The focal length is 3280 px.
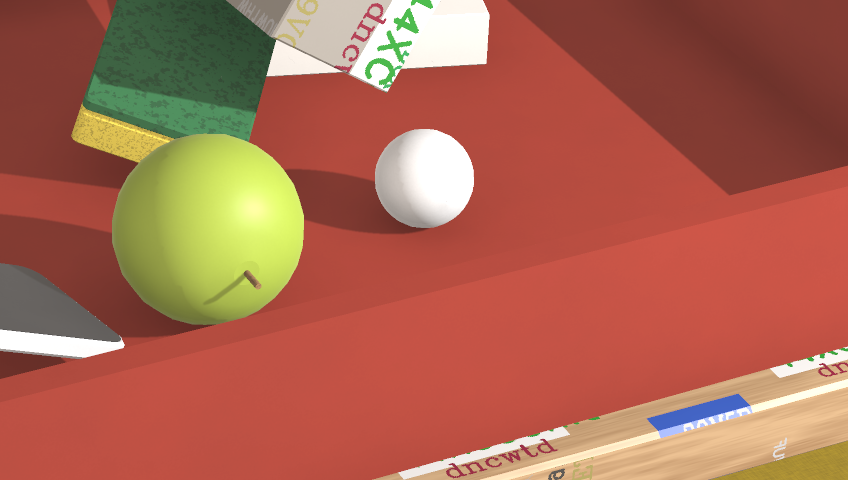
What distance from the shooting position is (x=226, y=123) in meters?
1.320

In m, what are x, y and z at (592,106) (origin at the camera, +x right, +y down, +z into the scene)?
(0.073, -0.057, 1.412)

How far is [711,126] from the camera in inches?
55.21

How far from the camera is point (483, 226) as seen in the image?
1.325m

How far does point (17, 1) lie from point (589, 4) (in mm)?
258

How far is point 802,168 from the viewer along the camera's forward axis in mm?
1376

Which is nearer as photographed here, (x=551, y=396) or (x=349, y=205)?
(x=551, y=396)

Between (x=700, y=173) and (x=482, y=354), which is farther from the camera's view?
(x=700, y=173)

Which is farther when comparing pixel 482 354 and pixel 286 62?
pixel 286 62

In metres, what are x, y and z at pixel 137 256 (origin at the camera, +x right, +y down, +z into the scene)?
(-0.107, 0.006, 1.221)

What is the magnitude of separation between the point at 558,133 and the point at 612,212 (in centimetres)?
6.6

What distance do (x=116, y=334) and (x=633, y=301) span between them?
19.1 centimetres

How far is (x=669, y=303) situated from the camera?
3.968 ft

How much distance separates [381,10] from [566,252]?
16.5 cm

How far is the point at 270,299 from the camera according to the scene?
1.241 metres

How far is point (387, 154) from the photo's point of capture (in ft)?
4.287

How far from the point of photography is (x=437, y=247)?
131.0 centimetres
